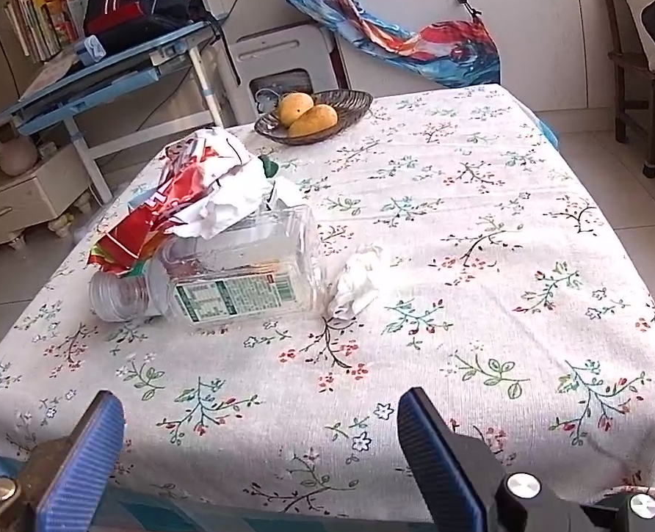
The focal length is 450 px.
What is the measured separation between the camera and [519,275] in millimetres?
257

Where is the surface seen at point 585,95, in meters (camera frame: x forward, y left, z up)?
(1.242, -0.870, 0.557)

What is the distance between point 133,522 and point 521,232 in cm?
38.0

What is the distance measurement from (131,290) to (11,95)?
2003 mm

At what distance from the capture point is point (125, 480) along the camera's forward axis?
233 millimetres

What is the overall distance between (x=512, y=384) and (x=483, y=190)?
19.3 cm

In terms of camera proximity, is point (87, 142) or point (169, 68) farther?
point (87, 142)

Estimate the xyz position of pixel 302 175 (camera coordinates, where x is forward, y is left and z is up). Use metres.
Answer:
(0.448, 0.023, 0.091)

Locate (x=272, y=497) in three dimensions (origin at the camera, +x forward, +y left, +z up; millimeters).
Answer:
(212, 25, -120)

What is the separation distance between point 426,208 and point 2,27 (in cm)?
204.4

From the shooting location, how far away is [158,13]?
1028mm

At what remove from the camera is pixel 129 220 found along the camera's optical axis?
0.275 metres

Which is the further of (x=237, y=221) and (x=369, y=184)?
(x=369, y=184)

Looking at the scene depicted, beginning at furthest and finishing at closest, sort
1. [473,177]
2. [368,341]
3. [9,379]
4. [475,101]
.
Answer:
[475,101], [473,177], [9,379], [368,341]

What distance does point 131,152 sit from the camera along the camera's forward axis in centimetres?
165.6

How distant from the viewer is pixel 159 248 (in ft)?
0.908

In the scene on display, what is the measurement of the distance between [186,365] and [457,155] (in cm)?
30.2

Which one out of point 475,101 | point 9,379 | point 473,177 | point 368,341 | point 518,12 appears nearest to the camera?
point 368,341

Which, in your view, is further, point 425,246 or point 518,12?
point 518,12

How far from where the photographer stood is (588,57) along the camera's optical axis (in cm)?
115.9

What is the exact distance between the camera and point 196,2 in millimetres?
1136

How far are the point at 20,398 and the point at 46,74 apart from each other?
1.356 meters

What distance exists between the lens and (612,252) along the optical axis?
0.248 meters
